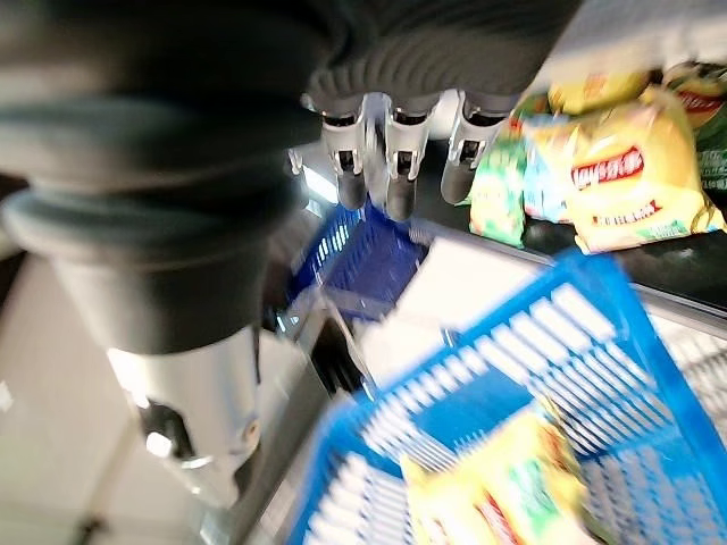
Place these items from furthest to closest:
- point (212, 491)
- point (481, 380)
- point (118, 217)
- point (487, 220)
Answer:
point (487, 220) → point (481, 380) → point (212, 491) → point (118, 217)

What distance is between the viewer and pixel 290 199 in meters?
0.08

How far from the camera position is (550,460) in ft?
0.99

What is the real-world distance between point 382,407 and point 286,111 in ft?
1.21

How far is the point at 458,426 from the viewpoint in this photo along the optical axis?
0.39 m

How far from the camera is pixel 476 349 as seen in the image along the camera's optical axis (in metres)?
0.32

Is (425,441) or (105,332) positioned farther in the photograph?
(425,441)

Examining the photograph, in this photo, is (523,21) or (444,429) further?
(444,429)

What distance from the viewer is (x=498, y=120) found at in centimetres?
12.8

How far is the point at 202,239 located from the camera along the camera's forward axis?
0.07 meters

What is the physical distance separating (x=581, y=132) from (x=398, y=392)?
1.297 ft

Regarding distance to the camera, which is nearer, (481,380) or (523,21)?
(523,21)

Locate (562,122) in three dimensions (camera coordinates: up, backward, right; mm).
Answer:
(222, -475, 286)

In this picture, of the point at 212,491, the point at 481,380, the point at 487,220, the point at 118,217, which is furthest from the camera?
the point at 487,220

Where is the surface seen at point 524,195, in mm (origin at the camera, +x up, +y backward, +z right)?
(149, -569, 281)

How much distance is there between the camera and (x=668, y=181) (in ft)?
1.28

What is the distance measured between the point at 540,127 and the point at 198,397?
1.887ft

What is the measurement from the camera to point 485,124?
131 mm

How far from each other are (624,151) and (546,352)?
0.28m

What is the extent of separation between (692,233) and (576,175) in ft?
0.47

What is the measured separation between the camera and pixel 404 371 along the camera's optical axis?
362mm

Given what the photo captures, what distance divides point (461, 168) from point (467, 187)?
2.3 cm

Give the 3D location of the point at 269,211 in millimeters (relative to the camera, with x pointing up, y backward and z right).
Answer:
(16, -72, -15)
